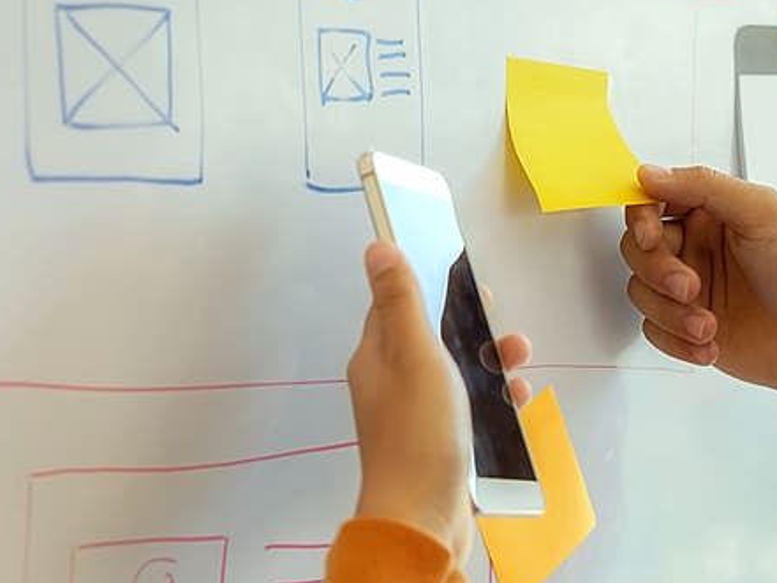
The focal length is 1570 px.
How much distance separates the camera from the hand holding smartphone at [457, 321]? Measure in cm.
54.5
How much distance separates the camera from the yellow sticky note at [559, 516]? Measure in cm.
61.4
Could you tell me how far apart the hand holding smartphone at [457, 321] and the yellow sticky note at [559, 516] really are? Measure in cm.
11.4
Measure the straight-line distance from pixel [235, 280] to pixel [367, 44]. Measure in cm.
9.9
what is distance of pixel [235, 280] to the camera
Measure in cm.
54.1
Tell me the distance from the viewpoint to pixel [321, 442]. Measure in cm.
56.5
